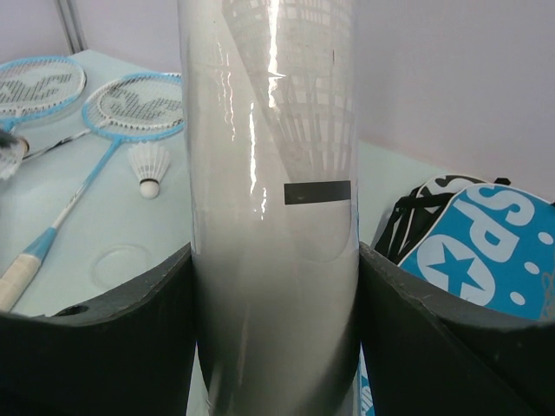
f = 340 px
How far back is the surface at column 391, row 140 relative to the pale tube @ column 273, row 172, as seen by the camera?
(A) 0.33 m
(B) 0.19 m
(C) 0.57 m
(C) 0.57 m

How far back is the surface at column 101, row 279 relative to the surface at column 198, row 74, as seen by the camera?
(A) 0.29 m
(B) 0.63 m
(A) 0.29 m

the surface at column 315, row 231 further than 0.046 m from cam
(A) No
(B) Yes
(B) Yes

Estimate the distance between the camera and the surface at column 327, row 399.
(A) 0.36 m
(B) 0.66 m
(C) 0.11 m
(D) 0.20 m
(C) 0.11 m

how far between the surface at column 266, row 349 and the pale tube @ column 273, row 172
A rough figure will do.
0.05 m

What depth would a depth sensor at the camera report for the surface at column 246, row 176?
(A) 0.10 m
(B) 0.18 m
(A) 0.10 m

